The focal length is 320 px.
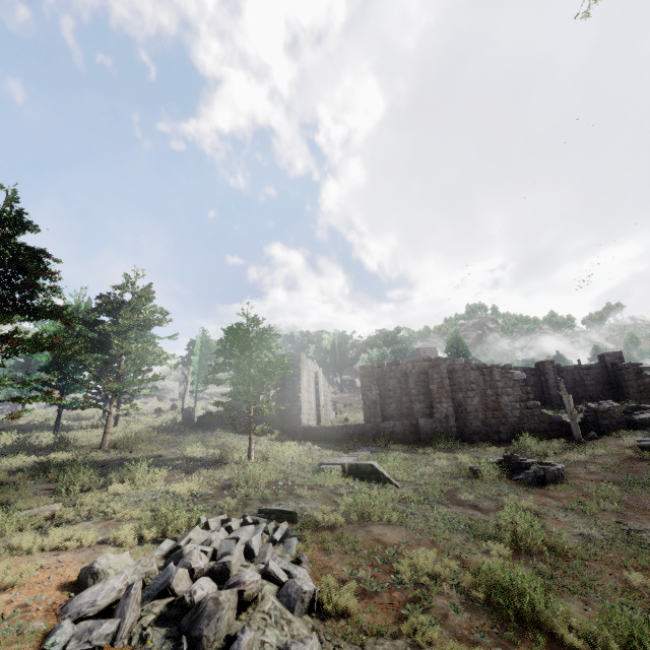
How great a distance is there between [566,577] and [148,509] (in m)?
10.9

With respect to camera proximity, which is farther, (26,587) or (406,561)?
(406,561)

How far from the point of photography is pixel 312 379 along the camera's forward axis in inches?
1183

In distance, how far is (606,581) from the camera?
7.20 meters

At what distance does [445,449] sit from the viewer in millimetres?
19906

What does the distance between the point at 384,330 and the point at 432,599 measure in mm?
63495

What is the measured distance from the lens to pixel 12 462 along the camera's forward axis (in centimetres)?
1600

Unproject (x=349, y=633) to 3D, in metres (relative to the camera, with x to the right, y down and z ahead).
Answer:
(0.40, 4.95, 5.21)

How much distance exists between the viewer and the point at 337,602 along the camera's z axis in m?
5.68

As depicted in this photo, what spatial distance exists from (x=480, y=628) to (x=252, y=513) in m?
6.35

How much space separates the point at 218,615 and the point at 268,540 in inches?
137

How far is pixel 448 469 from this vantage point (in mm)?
16156

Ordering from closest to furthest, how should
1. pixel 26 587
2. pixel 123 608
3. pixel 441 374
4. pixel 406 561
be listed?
pixel 123 608, pixel 26 587, pixel 406 561, pixel 441 374

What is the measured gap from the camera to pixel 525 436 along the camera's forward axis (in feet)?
67.5

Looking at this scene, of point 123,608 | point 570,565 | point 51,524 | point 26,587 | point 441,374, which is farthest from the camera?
point 441,374

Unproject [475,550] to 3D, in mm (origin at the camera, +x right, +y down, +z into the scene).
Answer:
(3781, 5666, 8148)

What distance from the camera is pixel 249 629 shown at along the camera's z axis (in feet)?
14.7

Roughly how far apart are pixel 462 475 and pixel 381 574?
9858 millimetres

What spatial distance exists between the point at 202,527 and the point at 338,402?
37.2m

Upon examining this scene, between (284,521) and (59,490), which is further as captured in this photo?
(59,490)

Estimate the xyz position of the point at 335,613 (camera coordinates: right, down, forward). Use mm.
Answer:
(185, 5022, 5648)

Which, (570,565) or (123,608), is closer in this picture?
(123,608)

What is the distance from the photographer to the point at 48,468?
13625 mm
